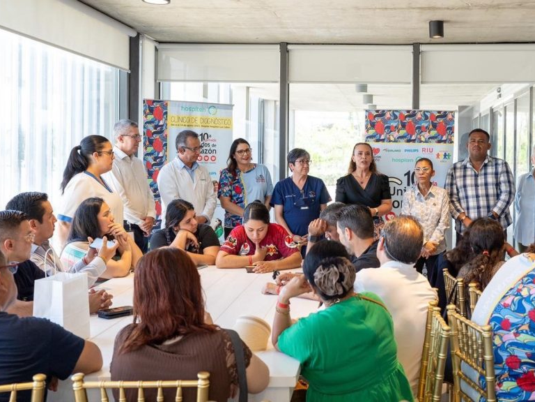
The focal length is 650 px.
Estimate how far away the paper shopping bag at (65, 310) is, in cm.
230.1
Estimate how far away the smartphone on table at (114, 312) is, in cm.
290.6
